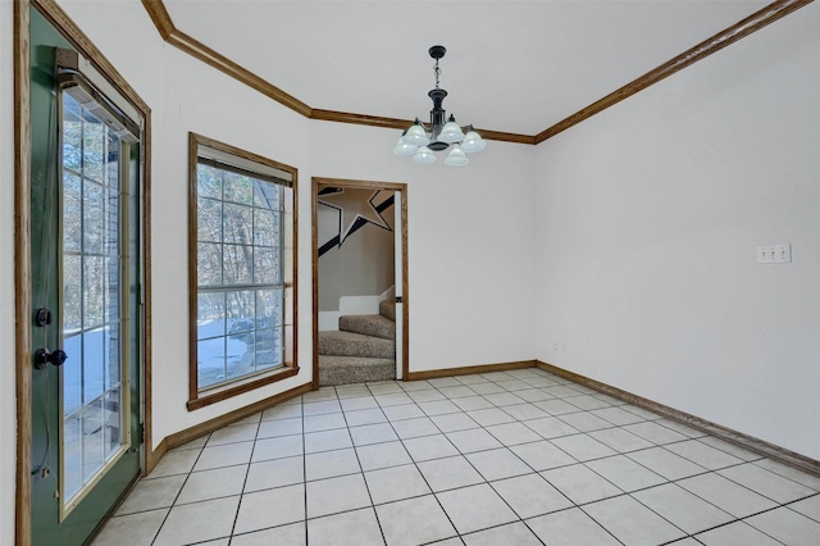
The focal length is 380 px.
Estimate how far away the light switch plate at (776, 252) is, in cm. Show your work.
Endpoints: (756, 255), (791, 253)
Real size ≈ 21.9 cm
Apparent size = √((791 − 756)² + (255 − 253)²) = 35 px
Distance = focal length × real size ÷ apparent size = 380 × 21.9 ÷ 35 = 237.8 cm
